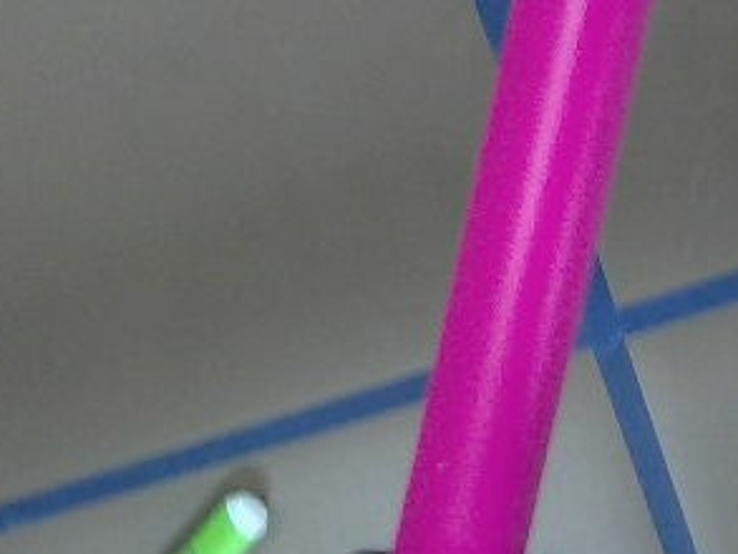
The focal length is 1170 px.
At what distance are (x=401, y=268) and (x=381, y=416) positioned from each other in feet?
0.168

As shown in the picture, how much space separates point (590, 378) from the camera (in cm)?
36.4

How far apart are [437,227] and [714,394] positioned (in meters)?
0.101

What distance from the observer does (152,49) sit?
0.331 m

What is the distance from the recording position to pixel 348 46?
1.075 ft

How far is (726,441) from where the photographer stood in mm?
370

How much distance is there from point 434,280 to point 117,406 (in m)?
0.110

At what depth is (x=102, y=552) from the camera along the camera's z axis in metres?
0.398

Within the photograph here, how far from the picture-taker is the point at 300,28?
0.326 m

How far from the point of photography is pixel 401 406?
0.371 metres

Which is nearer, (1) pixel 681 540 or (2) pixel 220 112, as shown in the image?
(2) pixel 220 112

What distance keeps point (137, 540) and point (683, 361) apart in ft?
0.613

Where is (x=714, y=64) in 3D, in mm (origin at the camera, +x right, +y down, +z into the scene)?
(96, -59, 324)

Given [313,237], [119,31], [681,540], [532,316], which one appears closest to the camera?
[532,316]

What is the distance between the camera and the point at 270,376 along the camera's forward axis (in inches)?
14.54

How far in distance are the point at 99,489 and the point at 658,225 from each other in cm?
19.8

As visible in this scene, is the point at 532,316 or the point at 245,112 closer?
the point at 532,316

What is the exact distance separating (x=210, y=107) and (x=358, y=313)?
0.254ft

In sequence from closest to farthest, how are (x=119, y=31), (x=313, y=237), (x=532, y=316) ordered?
(x=532, y=316) → (x=119, y=31) → (x=313, y=237)

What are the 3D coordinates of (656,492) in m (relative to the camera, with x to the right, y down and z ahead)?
(0.091, 0.068, 0.378)

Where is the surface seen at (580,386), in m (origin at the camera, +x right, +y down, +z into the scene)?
(0.065, 0.034, 0.365)

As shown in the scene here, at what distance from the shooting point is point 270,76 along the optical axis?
33.2 cm

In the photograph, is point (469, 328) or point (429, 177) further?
point (429, 177)
